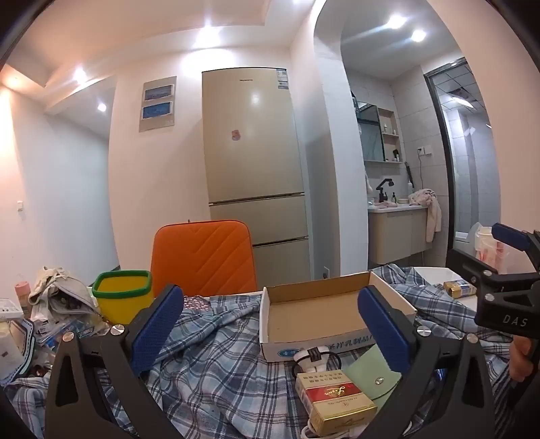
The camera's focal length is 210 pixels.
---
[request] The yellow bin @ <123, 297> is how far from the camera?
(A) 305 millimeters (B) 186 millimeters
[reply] A
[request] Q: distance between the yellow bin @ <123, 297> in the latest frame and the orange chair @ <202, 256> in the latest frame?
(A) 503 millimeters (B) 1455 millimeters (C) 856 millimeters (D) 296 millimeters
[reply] D
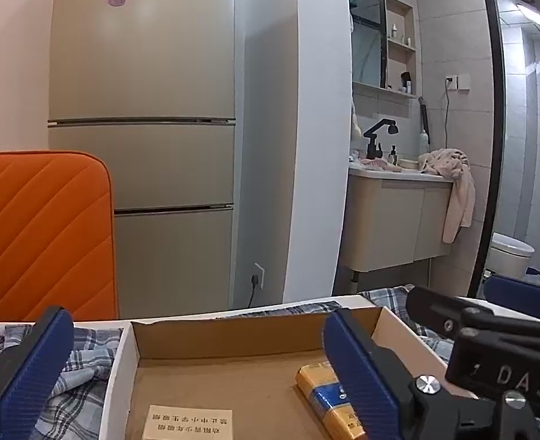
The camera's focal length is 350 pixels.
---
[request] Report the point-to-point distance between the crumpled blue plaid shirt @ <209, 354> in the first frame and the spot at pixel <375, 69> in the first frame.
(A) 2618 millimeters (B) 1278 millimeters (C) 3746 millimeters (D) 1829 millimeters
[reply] A
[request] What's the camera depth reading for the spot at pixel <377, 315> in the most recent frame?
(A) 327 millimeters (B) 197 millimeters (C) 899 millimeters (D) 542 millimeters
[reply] A
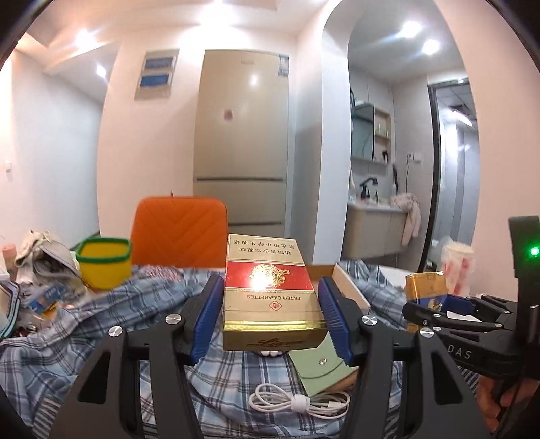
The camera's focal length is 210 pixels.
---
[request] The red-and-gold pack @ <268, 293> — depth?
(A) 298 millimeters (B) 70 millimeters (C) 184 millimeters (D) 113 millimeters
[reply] D
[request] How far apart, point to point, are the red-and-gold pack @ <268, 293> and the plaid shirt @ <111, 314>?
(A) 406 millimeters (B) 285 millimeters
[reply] B
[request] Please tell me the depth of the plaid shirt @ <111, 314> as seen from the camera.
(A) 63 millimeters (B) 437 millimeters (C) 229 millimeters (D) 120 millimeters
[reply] C
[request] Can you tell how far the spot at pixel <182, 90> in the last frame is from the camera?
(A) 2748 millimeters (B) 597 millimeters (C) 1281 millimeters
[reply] C
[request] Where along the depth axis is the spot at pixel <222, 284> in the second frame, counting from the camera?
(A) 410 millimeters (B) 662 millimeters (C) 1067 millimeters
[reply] C
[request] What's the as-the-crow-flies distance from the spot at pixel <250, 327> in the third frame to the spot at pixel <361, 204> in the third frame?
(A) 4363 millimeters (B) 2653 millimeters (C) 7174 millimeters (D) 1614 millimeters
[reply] D
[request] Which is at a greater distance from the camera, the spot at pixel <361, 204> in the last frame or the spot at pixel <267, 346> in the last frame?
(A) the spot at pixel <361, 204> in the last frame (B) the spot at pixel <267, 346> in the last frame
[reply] A
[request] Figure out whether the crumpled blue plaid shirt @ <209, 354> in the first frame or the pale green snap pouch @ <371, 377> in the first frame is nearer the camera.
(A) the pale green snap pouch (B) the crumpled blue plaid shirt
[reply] A
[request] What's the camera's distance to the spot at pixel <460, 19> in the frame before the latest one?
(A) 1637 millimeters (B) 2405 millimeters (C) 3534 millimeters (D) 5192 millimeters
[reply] A
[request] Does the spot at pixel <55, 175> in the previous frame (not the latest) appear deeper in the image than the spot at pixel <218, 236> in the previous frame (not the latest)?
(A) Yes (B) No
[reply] B
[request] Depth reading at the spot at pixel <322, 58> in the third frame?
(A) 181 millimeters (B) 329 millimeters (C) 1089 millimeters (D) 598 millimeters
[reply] C
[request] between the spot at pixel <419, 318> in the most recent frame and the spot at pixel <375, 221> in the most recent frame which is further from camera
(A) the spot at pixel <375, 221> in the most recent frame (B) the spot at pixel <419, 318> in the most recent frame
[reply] A
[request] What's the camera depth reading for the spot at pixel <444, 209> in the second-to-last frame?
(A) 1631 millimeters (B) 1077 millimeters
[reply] A
